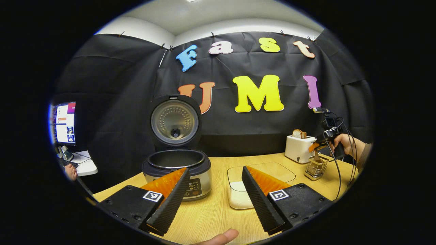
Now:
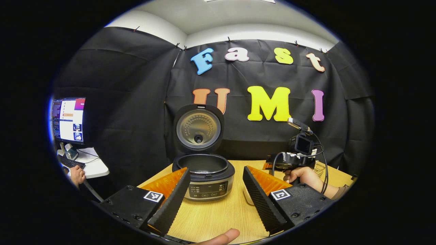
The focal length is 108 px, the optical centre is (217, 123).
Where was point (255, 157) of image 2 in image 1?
[247, 152]
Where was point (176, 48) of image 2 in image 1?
[161, 49]
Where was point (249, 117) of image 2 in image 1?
[237, 109]
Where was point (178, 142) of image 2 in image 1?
[155, 137]
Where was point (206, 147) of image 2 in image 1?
[185, 141]
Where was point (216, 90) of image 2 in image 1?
[201, 85]
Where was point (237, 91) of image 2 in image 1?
[222, 83]
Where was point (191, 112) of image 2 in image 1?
[165, 104]
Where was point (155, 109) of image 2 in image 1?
[142, 109]
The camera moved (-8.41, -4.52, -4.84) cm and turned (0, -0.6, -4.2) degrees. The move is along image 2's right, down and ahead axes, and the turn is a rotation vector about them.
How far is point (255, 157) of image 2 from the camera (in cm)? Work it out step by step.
In image 1: (247, 152)
Lens distortion: too large to triangulate
Estimated depth ≈ 73.8 cm
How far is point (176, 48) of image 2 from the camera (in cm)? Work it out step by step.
In image 1: (161, 49)
Lens distortion: too large to triangulate
Estimated depth ≈ 90.5 cm
